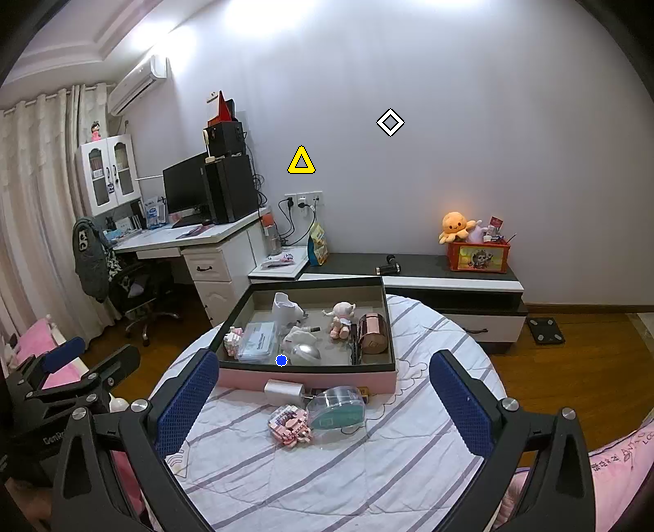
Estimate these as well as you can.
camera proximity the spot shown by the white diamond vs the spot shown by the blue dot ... the spot shown by the blue dot
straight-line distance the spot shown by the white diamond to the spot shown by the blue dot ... 127.8 centimetres
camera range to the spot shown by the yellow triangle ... 136.0 centimetres
